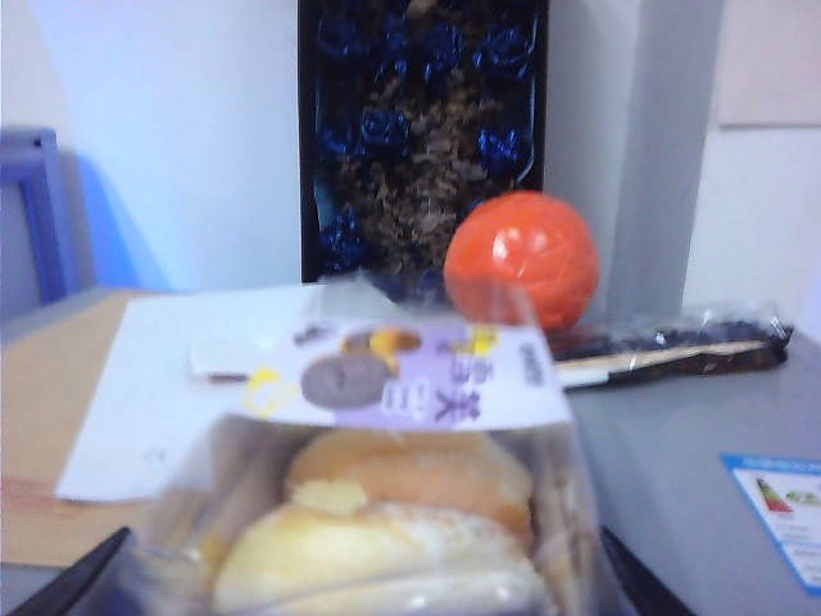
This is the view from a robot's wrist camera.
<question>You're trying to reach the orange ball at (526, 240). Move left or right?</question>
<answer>right</answer>
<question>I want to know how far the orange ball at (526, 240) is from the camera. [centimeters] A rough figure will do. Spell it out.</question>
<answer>twenty-seven centimetres</answer>
